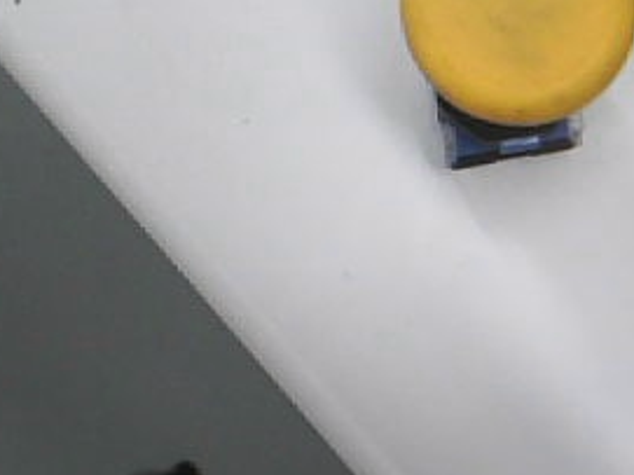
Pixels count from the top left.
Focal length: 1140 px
Judging by eye, the point at 485,52 is 17.8 cm from the camera.
Judging by eye, the point at 218,387 is 101.7 cm from the camera.
Judging by eye, the point at 440,141 is 25.2 cm from the camera.
Judging by eye, the point at 302,291 is 25.2 cm from the camera.
Judging by eye, the point at 64,92 is 25.9 cm from the camera.
Judging by eye, the point at 1,305 is 103.7 cm from the camera.
